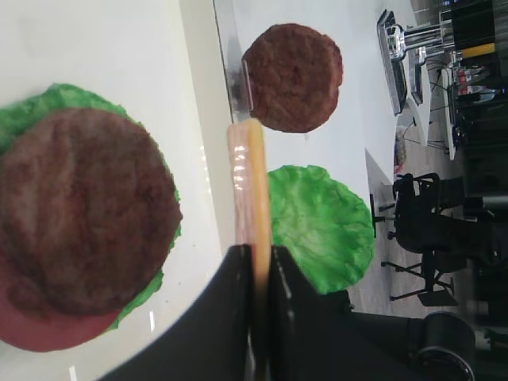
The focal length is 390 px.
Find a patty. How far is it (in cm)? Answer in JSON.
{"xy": [90, 216], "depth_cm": 16.2}
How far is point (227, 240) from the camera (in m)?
0.306
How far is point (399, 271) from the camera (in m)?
3.994
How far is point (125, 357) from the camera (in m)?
0.225
